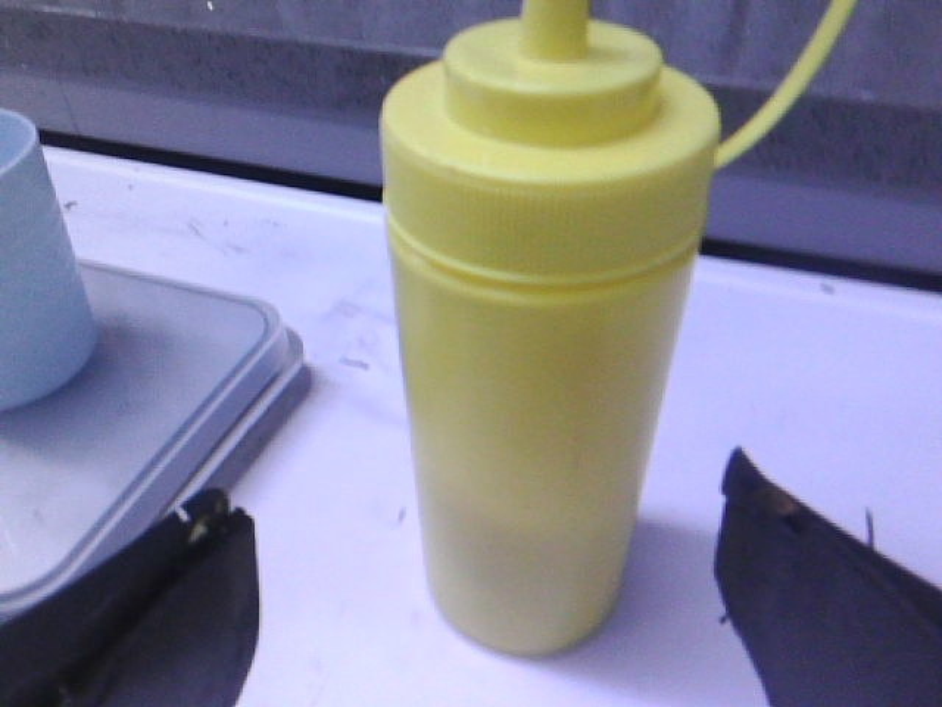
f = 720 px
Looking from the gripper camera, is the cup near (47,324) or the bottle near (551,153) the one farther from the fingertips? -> The cup.
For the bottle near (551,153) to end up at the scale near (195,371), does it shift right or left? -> Left.
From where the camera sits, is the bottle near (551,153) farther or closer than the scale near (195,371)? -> Closer.
